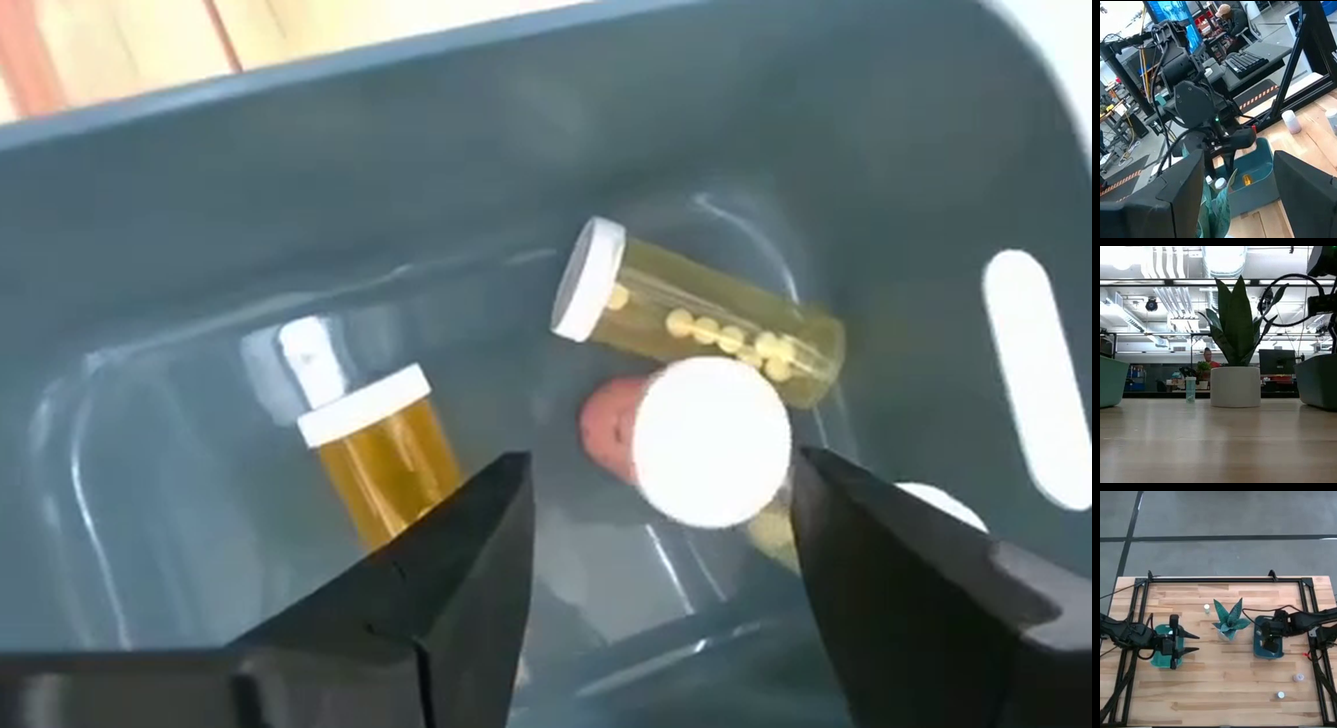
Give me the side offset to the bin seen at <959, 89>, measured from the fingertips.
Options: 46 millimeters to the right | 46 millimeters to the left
46 millimeters to the right
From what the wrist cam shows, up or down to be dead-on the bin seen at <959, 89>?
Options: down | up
up
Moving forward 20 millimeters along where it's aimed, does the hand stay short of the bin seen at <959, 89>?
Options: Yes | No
Yes
